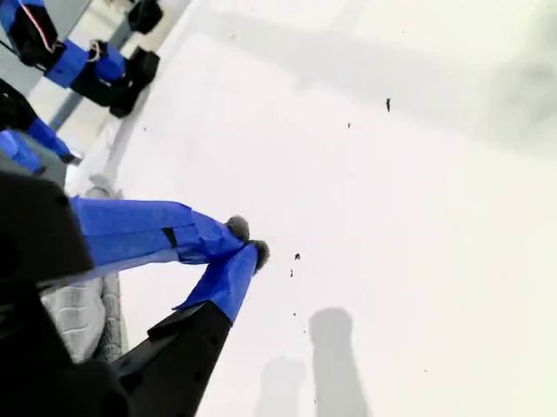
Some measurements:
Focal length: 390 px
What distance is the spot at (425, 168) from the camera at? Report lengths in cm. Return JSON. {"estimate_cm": 16.7}
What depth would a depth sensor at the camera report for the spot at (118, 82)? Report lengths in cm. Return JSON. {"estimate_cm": 62.2}
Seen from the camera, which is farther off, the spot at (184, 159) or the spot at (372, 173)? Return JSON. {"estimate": "spot at (184, 159)"}
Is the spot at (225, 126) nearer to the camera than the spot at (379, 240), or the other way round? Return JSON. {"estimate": "spot at (379, 240)"}
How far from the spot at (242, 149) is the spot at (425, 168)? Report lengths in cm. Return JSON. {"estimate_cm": 15.8}
